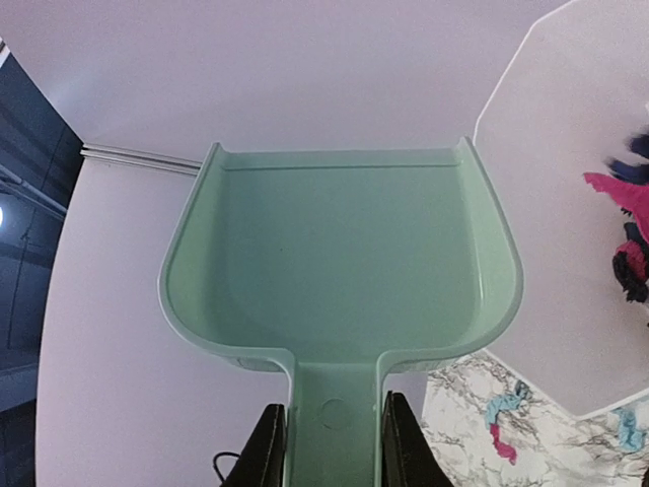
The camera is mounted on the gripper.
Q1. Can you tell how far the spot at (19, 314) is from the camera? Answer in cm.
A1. The depth is 256 cm.

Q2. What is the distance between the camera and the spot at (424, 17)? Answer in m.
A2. I'd say 0.31 m.

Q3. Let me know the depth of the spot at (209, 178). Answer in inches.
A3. About 7 in.

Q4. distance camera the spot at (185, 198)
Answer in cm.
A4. Depth: 80 cm.

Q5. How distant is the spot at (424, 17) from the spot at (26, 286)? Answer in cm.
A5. I'd say 388 cm.

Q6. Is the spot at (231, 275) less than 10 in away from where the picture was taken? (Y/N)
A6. Y

